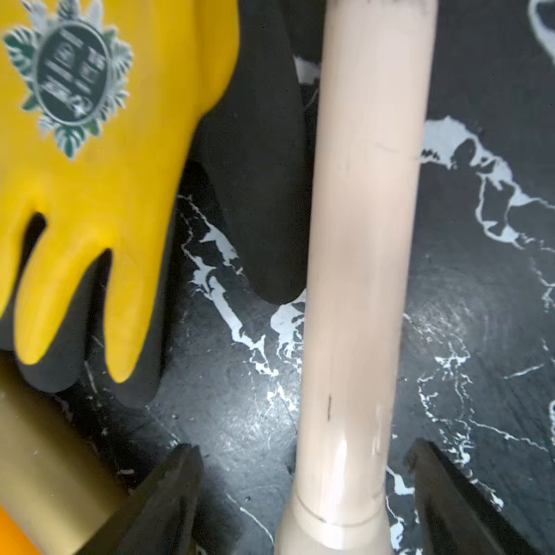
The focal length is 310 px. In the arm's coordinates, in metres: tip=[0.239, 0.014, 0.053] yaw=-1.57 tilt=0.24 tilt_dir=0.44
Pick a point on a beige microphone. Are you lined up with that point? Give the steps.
Beige microphone: pixel (360, 240)
Spot straight below the gripper: (310, 441)
Error right in the image ≈ 0.013 m
Error up in the image ≈ 0.061 m
Image right, in the arm's axes = (cos(yaw), sin(yaw)) = (cos(-1.57), sin(-1.57)) = (0.001, -1.000)
Image up, in the arm's axes = (-sin(yaw), cos(yaw)) = (1.000, 0.001)
Move = error right × image right + error up × image up = 0.013 × (0.001, -1.000) + 0.061 × (1.000, 0.001) = (0.061, -0.013) m
New position = tip + move = (0.239, 0.014) + (0.061, -0.013) = (0.300, 0.001) m
Length of the move = √(0.061² + (-0.013)²) = 0.062 m
Lined up (within 0.02 m)? 0.062 ≥ 0.02, so no
